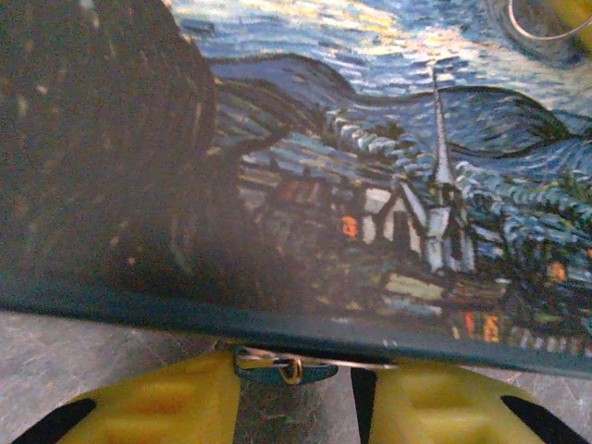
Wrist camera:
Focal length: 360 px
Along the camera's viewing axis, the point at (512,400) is 2.4 inches out.
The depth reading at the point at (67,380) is 3.7 inches.
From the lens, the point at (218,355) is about 3.3 inches away.
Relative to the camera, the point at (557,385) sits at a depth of 5.6 inches.
